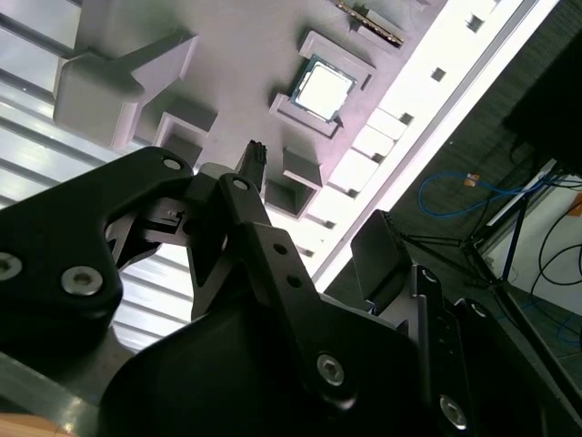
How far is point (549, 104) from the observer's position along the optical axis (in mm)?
1082

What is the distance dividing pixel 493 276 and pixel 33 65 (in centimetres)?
120.2

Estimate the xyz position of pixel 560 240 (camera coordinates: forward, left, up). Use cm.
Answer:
(128.4, -97.6, -8.8)

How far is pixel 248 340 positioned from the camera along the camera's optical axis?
0.071 m

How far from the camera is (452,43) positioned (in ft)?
0.868

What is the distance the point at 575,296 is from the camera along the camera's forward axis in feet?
4.749

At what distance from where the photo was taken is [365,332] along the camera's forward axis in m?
0.085

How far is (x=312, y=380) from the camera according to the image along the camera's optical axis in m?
0.061

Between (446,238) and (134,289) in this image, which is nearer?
(134,289)

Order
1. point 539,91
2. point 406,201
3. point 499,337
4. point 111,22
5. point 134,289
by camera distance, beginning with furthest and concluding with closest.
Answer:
point 406,201 > point 539,91 > point 134,289 > point 111,22 > point 499,337

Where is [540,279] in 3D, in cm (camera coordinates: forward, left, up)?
(139.1, -97.8, -24.4)

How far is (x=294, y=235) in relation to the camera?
360 mm

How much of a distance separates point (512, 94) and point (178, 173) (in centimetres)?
130.5

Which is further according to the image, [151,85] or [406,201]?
[406,201]

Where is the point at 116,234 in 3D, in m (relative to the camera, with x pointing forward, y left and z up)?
(0.087, 0.042, -0.004)

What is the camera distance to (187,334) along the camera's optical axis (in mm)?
67

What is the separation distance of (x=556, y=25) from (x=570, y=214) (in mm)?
611

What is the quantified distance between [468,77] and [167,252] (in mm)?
316

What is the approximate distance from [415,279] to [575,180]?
4.411ft

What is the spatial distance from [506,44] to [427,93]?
63 mm

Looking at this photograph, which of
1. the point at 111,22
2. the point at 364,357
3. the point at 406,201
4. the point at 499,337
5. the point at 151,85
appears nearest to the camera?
the point at 364,357

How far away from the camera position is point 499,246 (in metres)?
1.281

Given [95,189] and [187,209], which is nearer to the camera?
[95,189]
